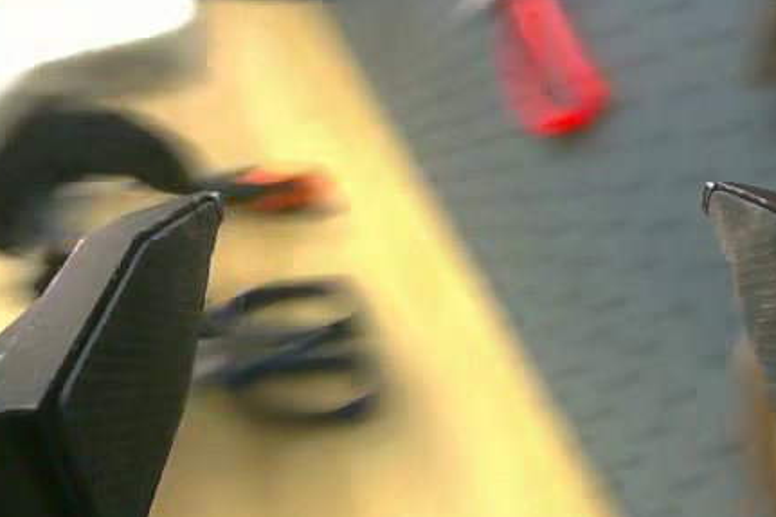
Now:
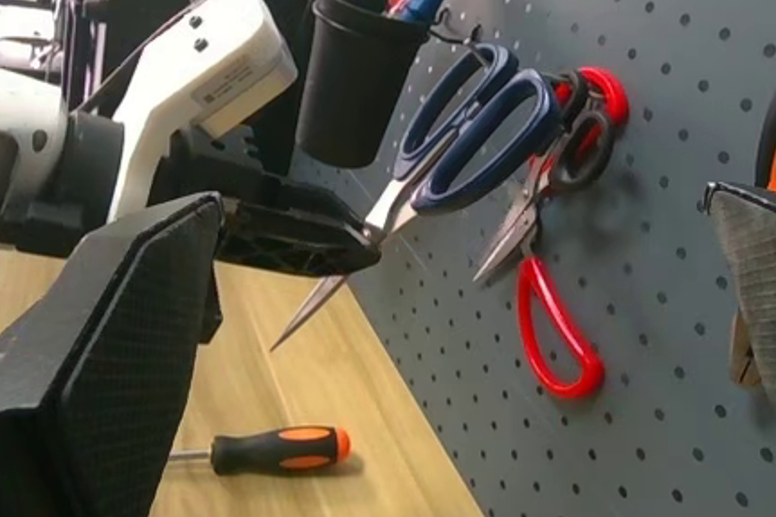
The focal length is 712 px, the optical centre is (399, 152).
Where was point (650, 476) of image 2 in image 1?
[648, 205]
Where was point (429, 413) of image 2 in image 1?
[418, 164]
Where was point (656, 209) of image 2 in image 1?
out of view
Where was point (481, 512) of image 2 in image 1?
[465, 257]
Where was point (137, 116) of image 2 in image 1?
out of view
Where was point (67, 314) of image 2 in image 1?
on the gripper
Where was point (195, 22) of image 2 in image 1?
out of view
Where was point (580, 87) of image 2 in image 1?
out of view
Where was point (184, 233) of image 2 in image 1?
on the gripper
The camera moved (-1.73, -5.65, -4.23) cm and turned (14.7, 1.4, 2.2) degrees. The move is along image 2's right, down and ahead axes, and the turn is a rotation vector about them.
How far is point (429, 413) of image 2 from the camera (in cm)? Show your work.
In image 1: (418, 164)
Lens distortion: small
Without the rotation = (418, 164) rotated by (-14.7, -1.4, -2.2) degrees = (405, 351)
Parallax in y = 351 - 413 = -62 px
Pixels from centre = 351 - 152 = 199 px
Depth = (focal length * move down - pixels from centre * move ahead) / parallax = (712 * (-5.65) - 199 * (-4.23)) / (-62) = (-4022.8 - (-841.77)) / (-62) = -3181.03 / (-62) = 51.3 cm
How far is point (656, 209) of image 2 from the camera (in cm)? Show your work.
In image 1: out of view, so can't triangulate
Depth ~ 32.5 cm
